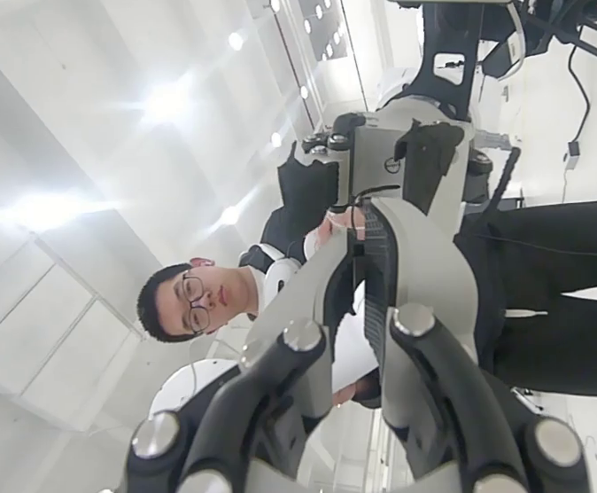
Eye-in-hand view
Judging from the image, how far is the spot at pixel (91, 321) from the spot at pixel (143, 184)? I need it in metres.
1.33

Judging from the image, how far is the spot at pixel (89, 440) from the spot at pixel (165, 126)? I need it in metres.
2.98

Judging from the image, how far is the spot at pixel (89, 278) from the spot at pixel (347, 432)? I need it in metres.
3.36

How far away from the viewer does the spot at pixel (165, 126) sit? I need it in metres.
4.31

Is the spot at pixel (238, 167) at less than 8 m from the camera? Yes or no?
Yes

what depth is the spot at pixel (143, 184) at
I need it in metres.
4.12

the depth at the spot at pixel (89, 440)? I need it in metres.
3.78

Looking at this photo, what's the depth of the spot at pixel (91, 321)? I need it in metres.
3.75

